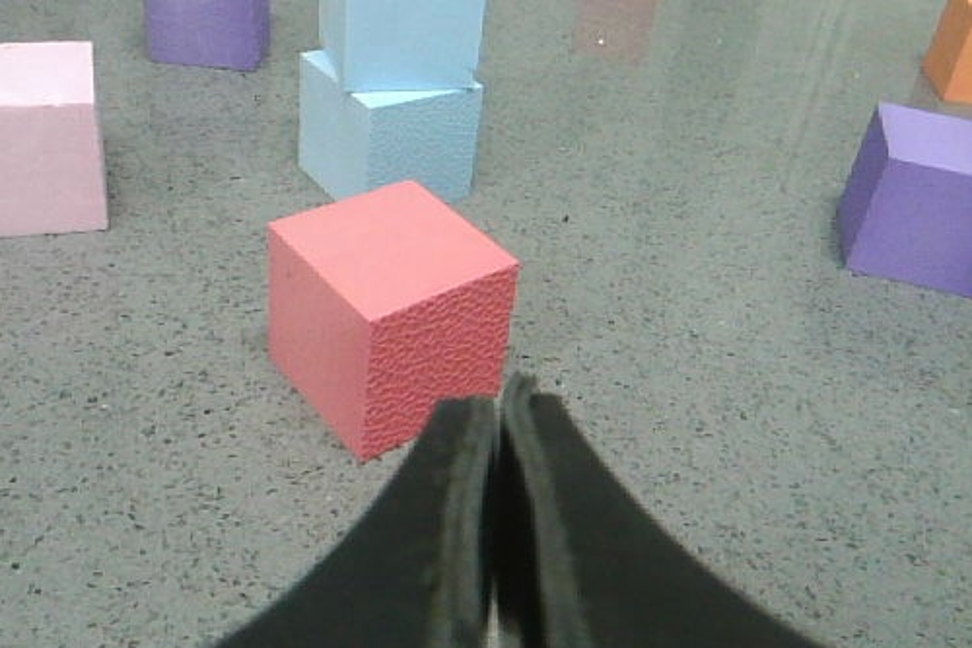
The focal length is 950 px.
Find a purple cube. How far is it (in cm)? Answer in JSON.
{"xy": [936, 191], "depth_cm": 42.0}
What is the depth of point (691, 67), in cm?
63.6
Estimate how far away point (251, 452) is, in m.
0.311
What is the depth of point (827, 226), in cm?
47.9
